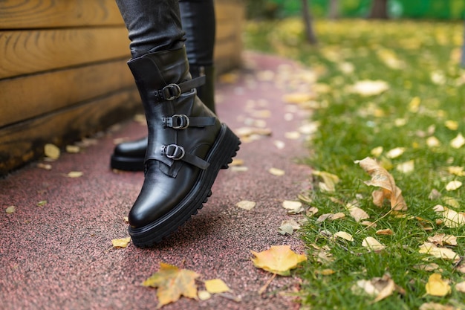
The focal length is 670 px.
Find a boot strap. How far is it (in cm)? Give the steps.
Location: (187, 121)
Edges: (163, 121), (215, 120)
Apparent size = sqrt((215 - 163)**2 + (121 - 120)**2) = 52 px
Physical size ~ 8.1 cm
Depth = focal length * physical size / apparent size = 670 * 8.1 / 52 = 104.4 cm
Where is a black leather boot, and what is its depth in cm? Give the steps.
Location: (175, 146)
Edges: (171, 233), (180, 48)
Apparent size = sqrt((180 - 171)**2 + (233 - 48)**2) = 185 px
Physical size ~ 28.6 cm
Depth = focal length * physical size / apparent size = 670 * 28.6 / 185 = 103.6 cm
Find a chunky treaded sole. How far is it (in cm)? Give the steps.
Location: (194, 195)
Edges: (145, 246), (237, 137)
Apparent size = sqrt((237 - 145)**2 + (246 - 137)**2) = 143 px
Physical size ~ 21.9 cm
Depth = focal length * physical size / apparent size = 670 * 21.9 / 143 = 102.6 cm
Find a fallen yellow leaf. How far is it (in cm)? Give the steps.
Location: (172, 283)
Edges: (142, 283), (194, 284)
Apparent size = sqrt((194 - 142)**2 + (284 - 283)**2) = 52 px
Physical size ~ 7.2 cm
Depth = focal length * physical size / apparent size = 670 * 7.2 / 52 = 92.8 cm
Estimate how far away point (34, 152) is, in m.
1.329
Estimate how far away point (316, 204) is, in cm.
112.0
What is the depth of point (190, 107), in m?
1.068
